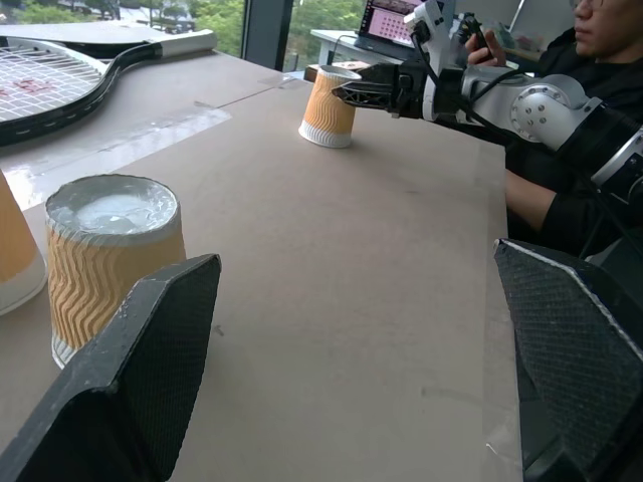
[request] Estimate depth: the spot at (568, 325).
[reply] 73 mm from the camera.
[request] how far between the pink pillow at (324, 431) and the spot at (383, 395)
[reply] I can't tell, because I don't see any pink pillow.
